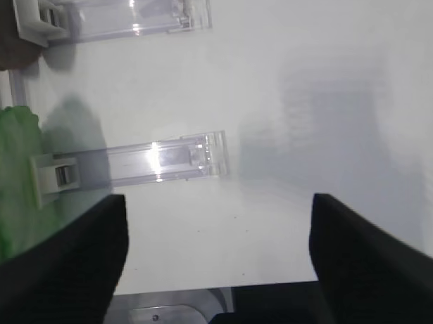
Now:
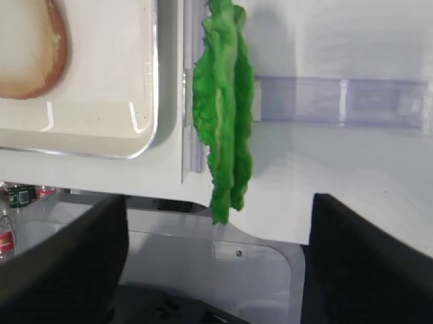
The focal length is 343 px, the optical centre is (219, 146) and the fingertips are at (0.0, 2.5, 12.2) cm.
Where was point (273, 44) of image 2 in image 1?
[83, 125]
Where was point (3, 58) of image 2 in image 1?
out of view
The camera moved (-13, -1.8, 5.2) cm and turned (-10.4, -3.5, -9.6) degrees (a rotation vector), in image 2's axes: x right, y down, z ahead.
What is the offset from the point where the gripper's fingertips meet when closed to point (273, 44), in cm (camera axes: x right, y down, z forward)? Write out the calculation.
In image 1: (83, 125)
Lens distortion: small
With the camera's turn undone = (83, 125) rotated by (10.4, 3.5, 9.6) degrees = (113, 41)
Parallax in x = 113 − 273 = -160 px
Pixels from centre = 113 − 219 = -106 px
Depth = (focal length × move right − pixels from centre × move ahead) / parallax = (343 × (-13) − (-106) × 5.2) / (-160) = (-4459 − (-551.2)) / (-160) = -3907.8 / (-160) = 24.4 cm
Right of the camera = (x − centre x) × depth / focal length = (273 − 219) × 24.4 / 343 = 3.8 cm
Down from the camera = (y − centre y) × depth / focal length = (44 − 146) × 24.4 / 343 = -7.3 cm
From the fingertips = (right, down, depth) − fingertips = (3.8, -7.3, 24.4) − (0.0, 2.5, 12.2) = (3.8, -9.8, 12.2) cm
Between the fingers? no
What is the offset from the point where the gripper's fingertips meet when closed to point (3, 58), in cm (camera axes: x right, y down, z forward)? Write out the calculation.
In image 1: out of view, so can't triangulate
Estimated depth ≈ 25.6 cm
Right of the camera = (x − centre x) × depth / focal length = (3 − 219) × 25.6 / 343 = -16.1 cm
Down from the camera = (y − centre y) × depth / focal length = (58 − 146) × 25.6 / 343 = -6.6 cm
From the fingertips = (right, down, depth) − fingertips = (-16.1, -6.6, 25.6) − (0.0, 2.5, 12.2) = (-16.1, -9.1, 13.4) cm
Between the fingers? no
